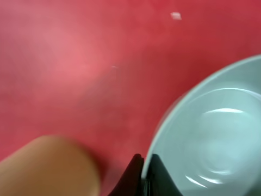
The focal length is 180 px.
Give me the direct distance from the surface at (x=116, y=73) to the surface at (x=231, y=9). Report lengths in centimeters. 8.8 centimeters
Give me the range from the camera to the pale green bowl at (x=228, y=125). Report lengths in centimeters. 11.6 centimeters
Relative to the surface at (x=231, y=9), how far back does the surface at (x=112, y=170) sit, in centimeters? 3.4 centimeters
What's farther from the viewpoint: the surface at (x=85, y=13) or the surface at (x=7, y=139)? the surface at (x=7, y=139)
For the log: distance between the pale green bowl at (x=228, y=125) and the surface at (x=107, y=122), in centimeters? 8.8 centimeters
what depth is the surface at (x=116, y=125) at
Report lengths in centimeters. 13.6 centimeters
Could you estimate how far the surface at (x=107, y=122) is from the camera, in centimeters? 13.7 centimeters
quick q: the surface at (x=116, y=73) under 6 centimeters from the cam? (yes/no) no
